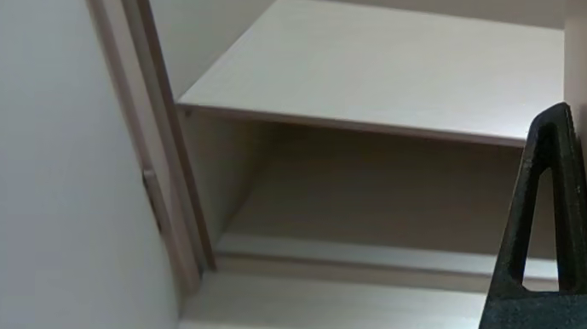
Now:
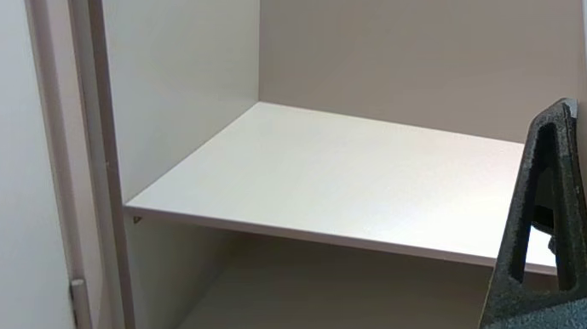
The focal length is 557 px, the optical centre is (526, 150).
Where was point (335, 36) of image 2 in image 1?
out of view
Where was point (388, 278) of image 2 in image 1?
[420, 161]
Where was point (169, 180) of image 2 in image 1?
[212, 76]
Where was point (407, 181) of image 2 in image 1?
[435, 69]
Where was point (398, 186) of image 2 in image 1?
[426, 74]
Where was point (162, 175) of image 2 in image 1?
[205, 72]
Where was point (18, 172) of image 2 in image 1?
[84, 74]
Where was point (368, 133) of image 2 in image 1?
[392, 23]
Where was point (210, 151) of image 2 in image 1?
[245, 47]
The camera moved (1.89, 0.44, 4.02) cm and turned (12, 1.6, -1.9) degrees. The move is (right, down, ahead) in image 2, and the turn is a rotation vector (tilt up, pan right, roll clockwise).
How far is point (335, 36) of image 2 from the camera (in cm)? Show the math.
Match in image 1: out of view, so can't triangulate
Depth ≈ 122.5 cm
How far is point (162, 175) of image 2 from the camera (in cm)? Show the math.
Match in image 1: (205, 72)
Lens distortion: small
With the camera's turn undone = (205, 72) rotated by (-12, -1.6, 1.9) degrees = (188, 178)
Parallax in x = 188 − 162 = 26 px
Pixels from centre = 188 − 526 = -338 px
Depth = (focal length × move right − pixels from centre × move ahead) ÷ parallax = (557 × 1.89 − (-338) × 4.02) ÷ 26 = (1052.73 − (-1358.76)) ÷ 26 = 2411.49 ÷ 26 = 92.7 cm
